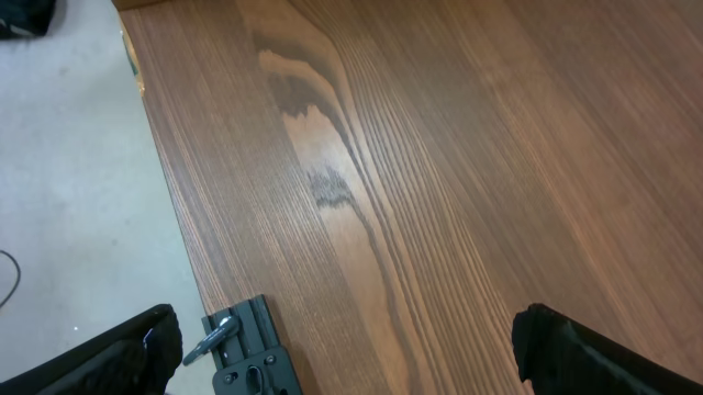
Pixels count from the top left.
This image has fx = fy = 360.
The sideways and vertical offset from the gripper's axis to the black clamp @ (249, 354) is 0.097 metres left and 0.207 metres down.
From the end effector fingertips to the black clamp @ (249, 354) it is 0.282 metres.
